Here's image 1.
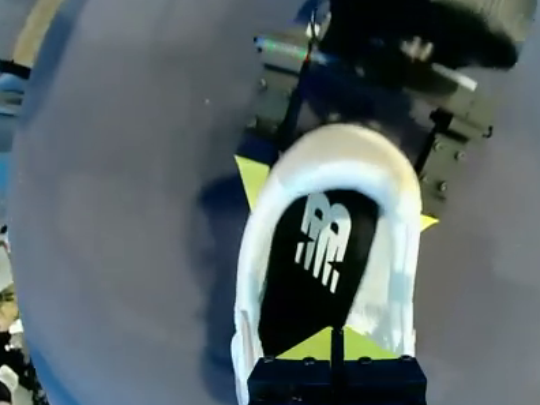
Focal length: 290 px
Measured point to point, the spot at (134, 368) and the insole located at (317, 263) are 0.238 m apart.
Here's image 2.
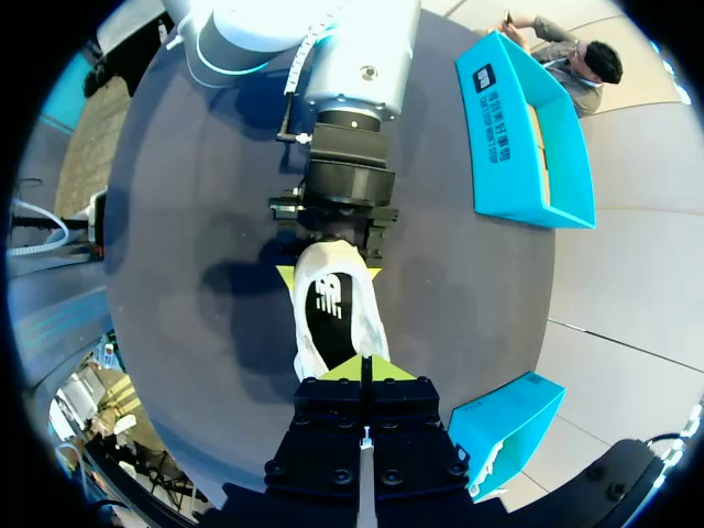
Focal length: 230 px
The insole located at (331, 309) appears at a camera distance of 0.272 m.
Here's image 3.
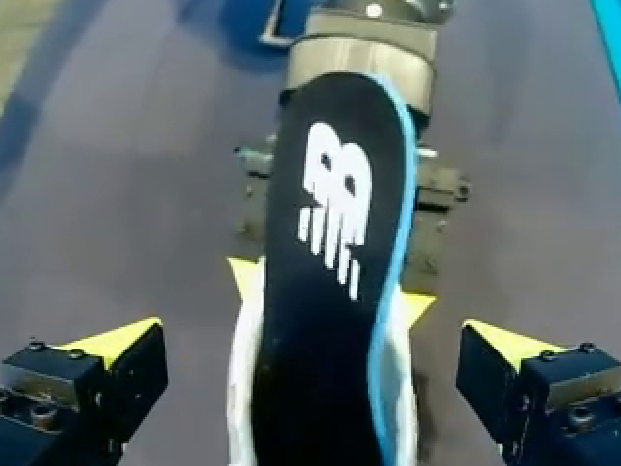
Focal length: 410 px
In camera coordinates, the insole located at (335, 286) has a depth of 0.148 m.
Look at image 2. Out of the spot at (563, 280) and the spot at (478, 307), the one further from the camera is the spot at (563, 280).
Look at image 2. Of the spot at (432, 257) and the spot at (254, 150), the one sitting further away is the spot at (432, 257).
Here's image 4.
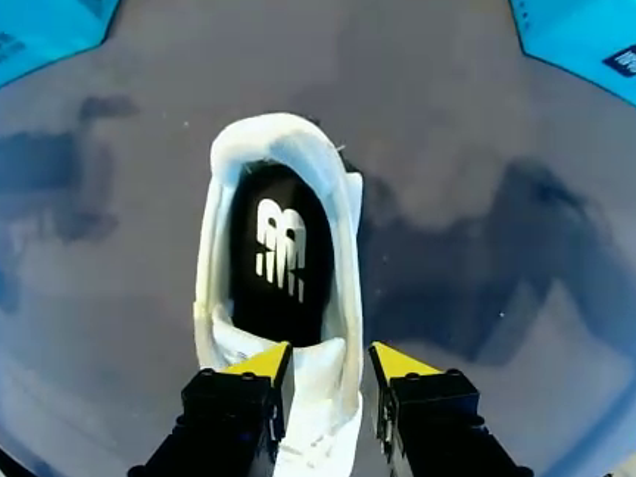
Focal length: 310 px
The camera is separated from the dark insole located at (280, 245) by 0.178 m.
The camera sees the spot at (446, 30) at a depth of 0.207 m.
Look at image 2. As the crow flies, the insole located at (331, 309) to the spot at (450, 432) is 0.427 m.
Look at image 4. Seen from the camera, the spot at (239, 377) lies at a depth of 0.086 m.
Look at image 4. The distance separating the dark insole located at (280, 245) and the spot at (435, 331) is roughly 0.143 m.
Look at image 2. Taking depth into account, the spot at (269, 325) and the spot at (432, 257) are 0.257 m apart.
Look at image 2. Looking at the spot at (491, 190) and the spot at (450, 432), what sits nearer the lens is the spot at (491, 190).
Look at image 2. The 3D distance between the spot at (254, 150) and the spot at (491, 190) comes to 0.361 m.
